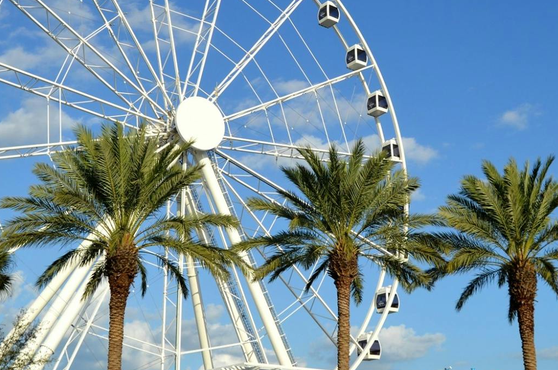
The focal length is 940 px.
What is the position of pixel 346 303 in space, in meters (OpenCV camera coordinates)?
(1.96, 3.44, 27.59)

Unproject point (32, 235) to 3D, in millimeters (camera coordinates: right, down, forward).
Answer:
(-6474, 1317, 25261)

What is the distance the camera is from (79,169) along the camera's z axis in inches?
1000

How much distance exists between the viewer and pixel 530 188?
29.4 meters

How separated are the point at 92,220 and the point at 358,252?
7801 millimetres

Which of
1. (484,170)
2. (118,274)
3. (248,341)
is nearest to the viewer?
(118,274)

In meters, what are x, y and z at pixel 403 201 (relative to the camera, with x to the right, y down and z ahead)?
(3.74, 0.48, 28.28)

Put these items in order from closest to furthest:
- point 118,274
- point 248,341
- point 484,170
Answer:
point 118,274, point 484,170, point 248,341

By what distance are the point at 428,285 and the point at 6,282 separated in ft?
41.4

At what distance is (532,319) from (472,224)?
3.44 metres

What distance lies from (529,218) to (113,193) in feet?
42.1

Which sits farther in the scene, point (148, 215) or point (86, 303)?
point (86, 303)

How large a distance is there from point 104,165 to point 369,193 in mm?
7697

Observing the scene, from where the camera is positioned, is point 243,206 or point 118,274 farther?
point 243,206

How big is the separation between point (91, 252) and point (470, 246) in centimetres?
1164

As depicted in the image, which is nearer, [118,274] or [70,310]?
[118,274]

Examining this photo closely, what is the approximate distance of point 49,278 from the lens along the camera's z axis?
27.1m

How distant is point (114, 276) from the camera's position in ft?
81.9

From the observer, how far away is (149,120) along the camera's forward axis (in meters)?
35.3

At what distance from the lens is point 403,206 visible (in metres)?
28.7

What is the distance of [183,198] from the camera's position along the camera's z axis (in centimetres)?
3476

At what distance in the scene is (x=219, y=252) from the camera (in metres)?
26.7

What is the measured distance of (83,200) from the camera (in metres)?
25.2
